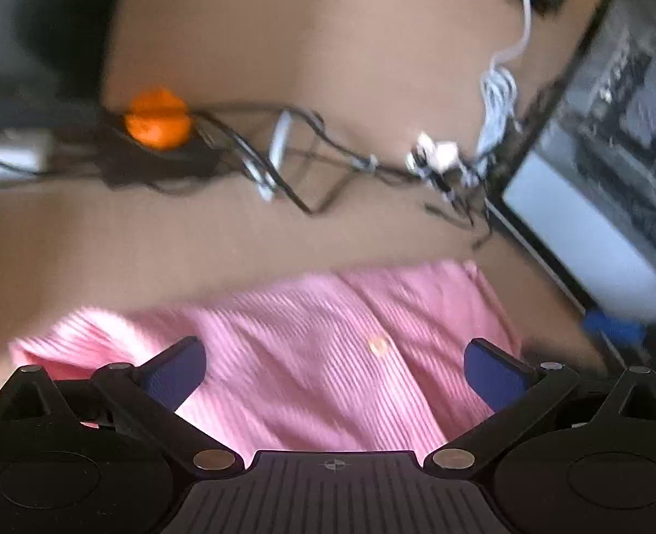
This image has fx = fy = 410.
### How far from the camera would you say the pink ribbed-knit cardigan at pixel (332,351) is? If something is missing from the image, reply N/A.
approx. 22.8 centimetres

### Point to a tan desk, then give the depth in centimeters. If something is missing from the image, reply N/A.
(224,237), 32.6 centimetres

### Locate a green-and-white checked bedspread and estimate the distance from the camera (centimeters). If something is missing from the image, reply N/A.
N/A

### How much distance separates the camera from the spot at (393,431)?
approx. 21.8 centimetres

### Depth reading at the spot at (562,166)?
approx. 46.1 centimetres

